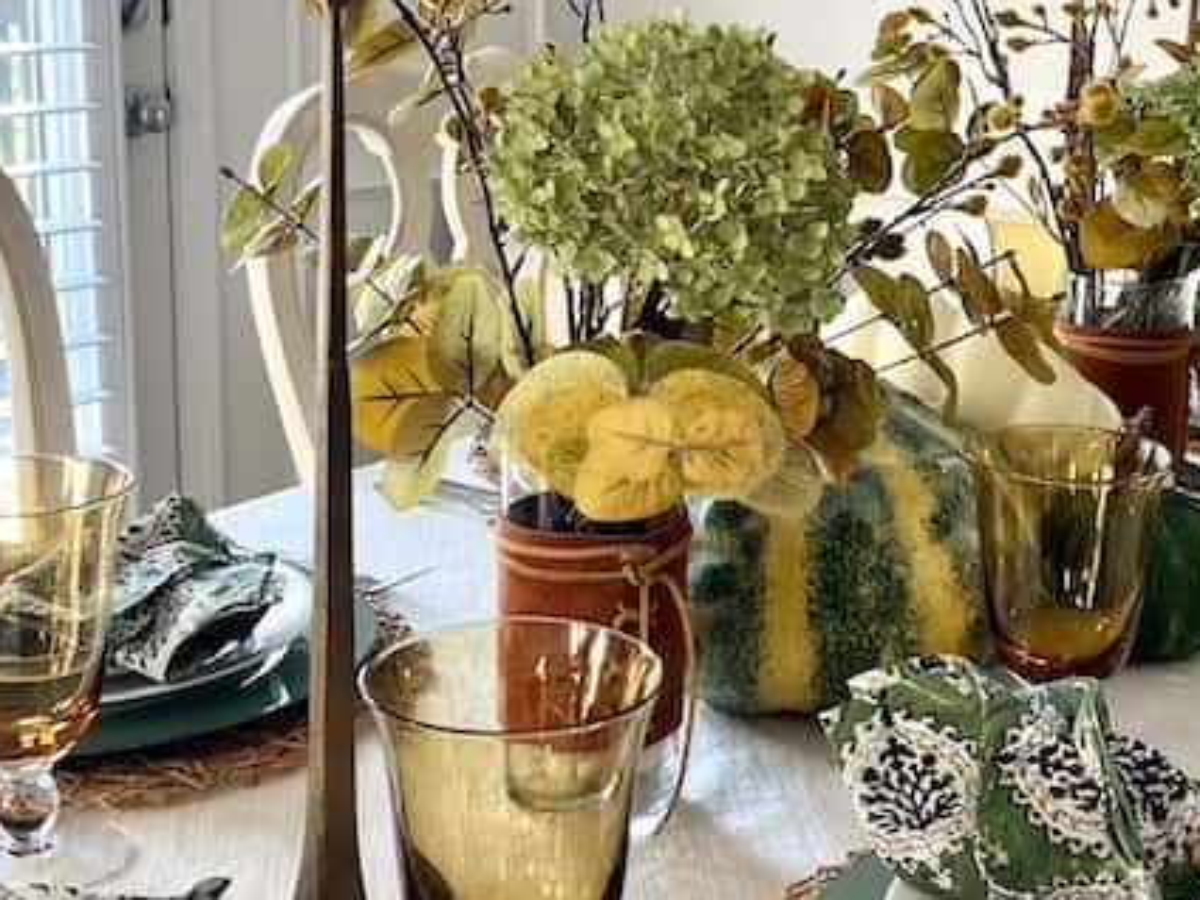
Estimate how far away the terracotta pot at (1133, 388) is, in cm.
119.9
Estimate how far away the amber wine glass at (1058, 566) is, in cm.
89.6
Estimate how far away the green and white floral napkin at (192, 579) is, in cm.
97.2
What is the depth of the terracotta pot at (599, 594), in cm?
80.5
